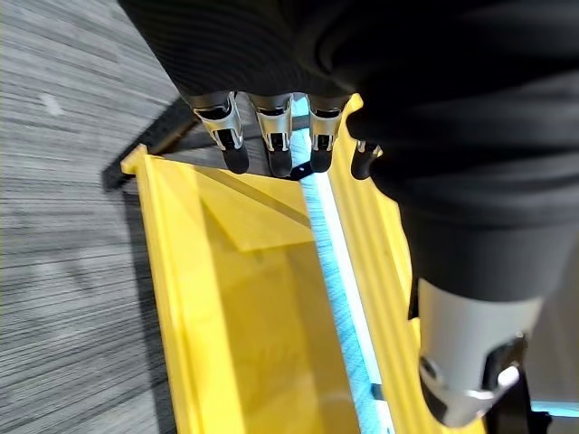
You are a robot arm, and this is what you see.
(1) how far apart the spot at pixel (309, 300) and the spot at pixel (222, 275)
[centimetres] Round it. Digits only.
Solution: 28
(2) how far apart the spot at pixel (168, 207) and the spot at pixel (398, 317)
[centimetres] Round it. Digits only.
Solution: 40
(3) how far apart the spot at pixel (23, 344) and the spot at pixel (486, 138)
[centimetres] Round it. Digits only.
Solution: 64
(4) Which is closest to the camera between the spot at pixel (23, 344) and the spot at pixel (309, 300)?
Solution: spot at pixel (23, 344)
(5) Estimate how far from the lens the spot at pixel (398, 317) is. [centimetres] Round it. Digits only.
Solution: 24
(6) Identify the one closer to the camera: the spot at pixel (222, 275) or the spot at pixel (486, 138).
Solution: spot at pixel (486, 138)
